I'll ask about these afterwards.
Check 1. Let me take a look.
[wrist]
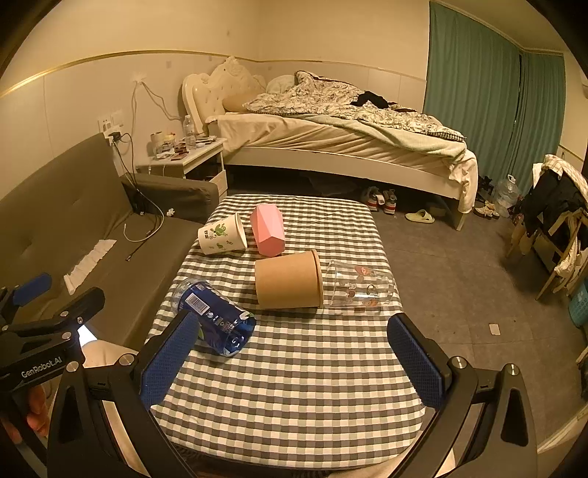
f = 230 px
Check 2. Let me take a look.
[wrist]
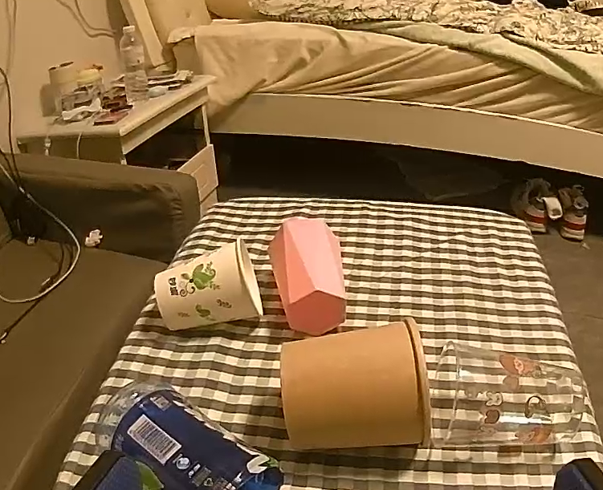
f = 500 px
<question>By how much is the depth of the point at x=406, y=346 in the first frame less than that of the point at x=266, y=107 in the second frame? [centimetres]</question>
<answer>144.1 cm</answer>
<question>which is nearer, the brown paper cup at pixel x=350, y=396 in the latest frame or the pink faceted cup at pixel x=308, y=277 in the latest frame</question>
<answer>the brown paper cup</answer>
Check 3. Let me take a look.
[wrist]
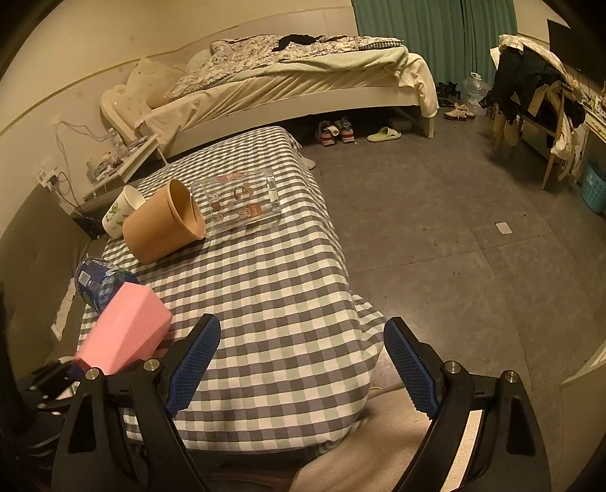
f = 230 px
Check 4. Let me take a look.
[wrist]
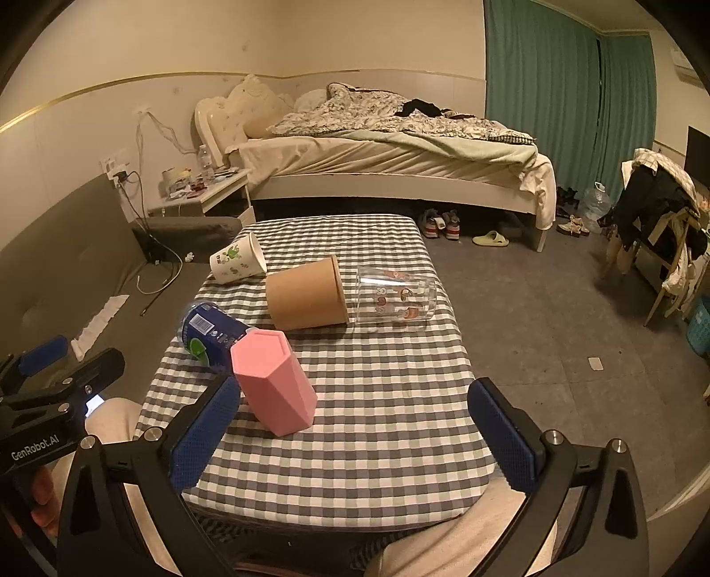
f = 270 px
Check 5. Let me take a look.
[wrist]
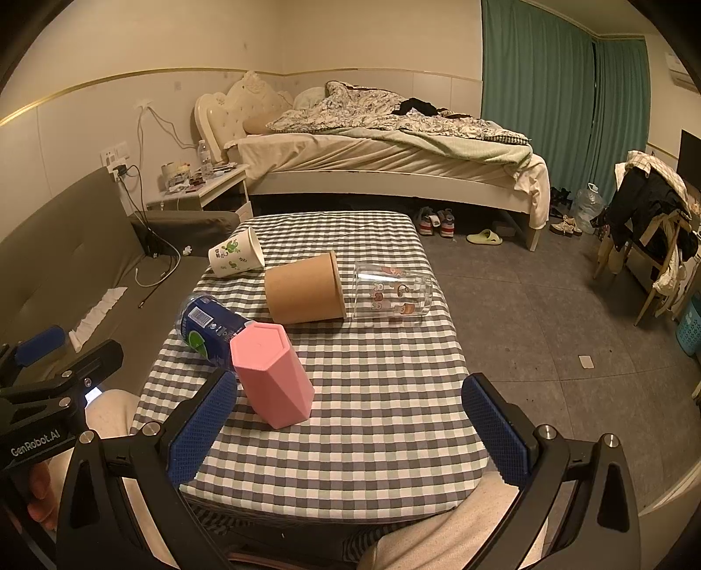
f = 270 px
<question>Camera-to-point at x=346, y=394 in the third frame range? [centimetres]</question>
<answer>approx. 14.6 cm</answer>
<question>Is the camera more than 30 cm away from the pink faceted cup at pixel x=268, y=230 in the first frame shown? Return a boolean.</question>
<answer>true</answer>
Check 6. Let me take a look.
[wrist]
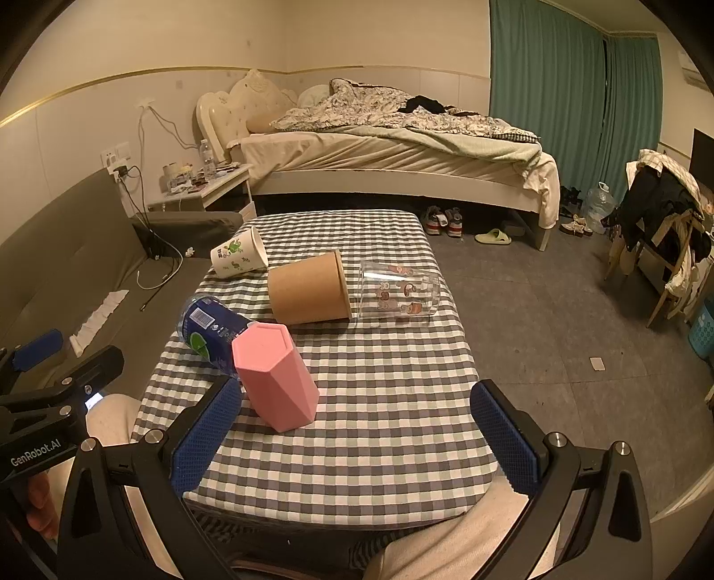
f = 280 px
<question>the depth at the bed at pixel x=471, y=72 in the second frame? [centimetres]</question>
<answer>approx. 128.9 cm</answer>
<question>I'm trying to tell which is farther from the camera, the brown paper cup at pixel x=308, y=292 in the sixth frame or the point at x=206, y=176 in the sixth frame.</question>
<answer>the point at x=206, y=176 in the sixth frame</answer>
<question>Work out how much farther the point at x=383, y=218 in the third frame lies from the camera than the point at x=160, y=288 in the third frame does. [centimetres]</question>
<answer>approx. 68.7 cm</answer>
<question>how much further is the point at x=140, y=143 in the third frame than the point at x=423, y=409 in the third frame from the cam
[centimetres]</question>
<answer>approx. 95.6 cm</answer>
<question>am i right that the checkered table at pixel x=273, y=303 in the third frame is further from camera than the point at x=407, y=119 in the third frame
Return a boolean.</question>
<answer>false</answer>
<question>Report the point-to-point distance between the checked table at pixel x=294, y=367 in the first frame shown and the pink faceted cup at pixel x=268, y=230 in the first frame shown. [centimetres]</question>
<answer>approx. 23.5 cm</answer>
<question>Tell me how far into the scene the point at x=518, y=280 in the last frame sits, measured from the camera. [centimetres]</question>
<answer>approx. 122.3 cm</answer>
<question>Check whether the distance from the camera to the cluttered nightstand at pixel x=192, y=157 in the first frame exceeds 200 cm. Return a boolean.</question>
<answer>false</answer>
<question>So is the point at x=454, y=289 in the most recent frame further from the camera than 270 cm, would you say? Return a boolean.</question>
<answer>false</answer>
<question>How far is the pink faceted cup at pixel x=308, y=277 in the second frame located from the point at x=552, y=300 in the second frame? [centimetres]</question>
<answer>approx. 24.1 cm</answer>
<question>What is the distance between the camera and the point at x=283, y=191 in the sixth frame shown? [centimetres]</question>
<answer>approx. 146.8 cm</answer>
